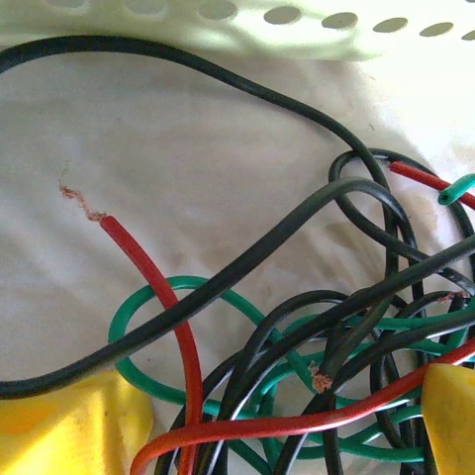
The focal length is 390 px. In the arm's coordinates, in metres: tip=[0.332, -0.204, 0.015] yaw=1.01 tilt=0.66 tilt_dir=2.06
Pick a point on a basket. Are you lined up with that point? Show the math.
Basket: pixel (165, 26)
Spot straight below the gripper: (280, 382)
Error right in the picture ≈ -0.030 m
Error up in the picture ≈ 0.080 m
Picture right, in the arm's axes = (cos(yaw), sin(yaw)) = (cos(1.01), sin(1.01)) = (0.532, 0.847)
Picture up, in the arm's axes = (-sin(yaw), cos(yaw)) = (-0.847, 0.532)
Move = error right × picture right + error up × picture up = -0.030 × (0.532, 0.847) + 0.080 × (-0.847, 0.532) = (-0.084, 0.017) m
Target = tip + move = (0.332, -0.204) + (-0.084, 0.017) = (0.248, -0.187) m
Distance to move = √((-0.084)² + 0.017²) = 0.086 m
Lined up (within 0.02 m)? 0.086 ≥ 0.02, so no
